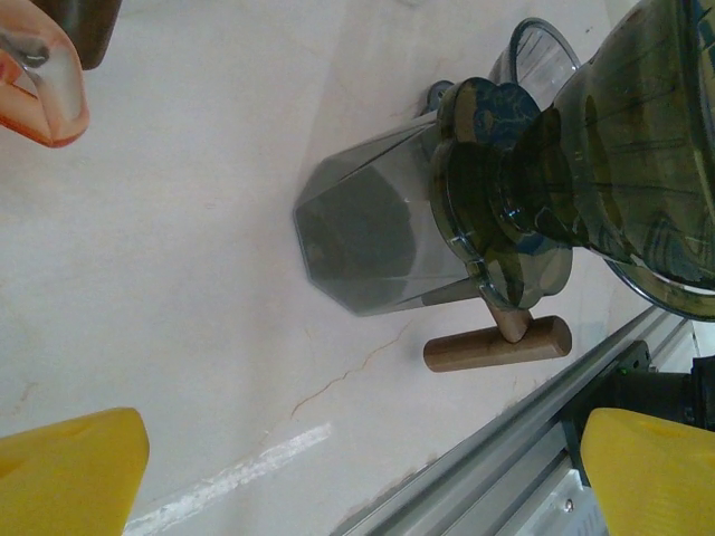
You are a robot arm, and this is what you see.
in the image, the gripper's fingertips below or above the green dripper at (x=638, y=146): below
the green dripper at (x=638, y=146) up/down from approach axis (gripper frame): up by 5 cm
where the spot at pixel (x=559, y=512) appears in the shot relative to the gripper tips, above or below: below
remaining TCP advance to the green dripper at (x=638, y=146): 4 cm
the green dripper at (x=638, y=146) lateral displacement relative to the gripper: right by 7 cm
